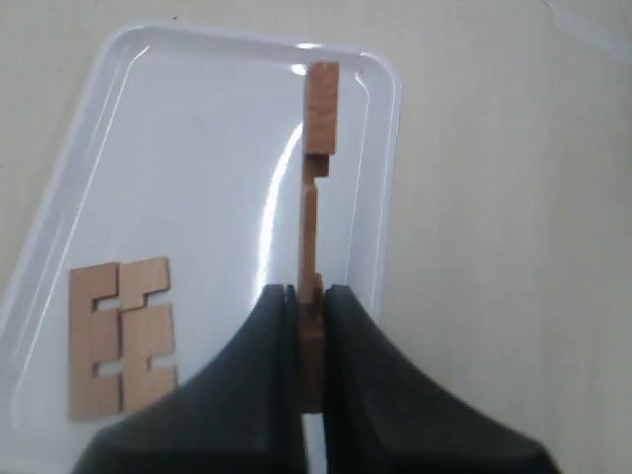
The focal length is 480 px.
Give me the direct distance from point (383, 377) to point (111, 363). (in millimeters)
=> 215 millimeters
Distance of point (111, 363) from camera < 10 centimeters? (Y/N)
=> N
